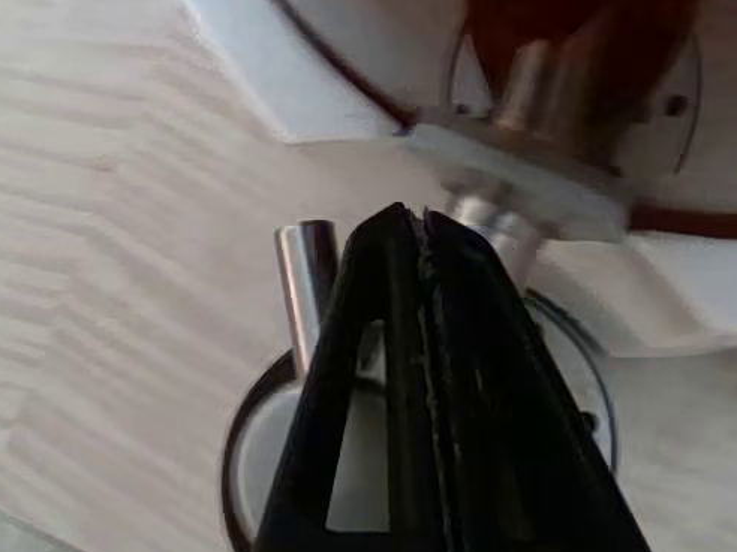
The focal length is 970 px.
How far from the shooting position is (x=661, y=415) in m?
0.356

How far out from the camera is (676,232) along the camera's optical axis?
13.0 centimetres

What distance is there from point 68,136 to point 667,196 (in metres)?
0.328

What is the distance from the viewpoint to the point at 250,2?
0.135m

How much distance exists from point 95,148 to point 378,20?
312mm

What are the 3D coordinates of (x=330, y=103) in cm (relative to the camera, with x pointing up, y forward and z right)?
(2.4, 13.6, -0.6)

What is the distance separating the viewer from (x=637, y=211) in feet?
0.422

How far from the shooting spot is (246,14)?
5.37 inches

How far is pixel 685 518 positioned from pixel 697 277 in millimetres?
249

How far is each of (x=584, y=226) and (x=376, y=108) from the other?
0.107ft

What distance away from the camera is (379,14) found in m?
0.108

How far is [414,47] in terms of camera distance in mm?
112

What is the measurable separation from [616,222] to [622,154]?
0.057 ft

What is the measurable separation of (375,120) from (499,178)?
2.0 centimetres

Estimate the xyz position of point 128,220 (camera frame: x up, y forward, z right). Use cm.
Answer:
(2.3, 39.4, -10.0)

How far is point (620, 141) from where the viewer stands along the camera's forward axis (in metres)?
0.112

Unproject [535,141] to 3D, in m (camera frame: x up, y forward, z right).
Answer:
(0.016, 0.118, 0.020)

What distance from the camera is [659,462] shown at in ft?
1.165
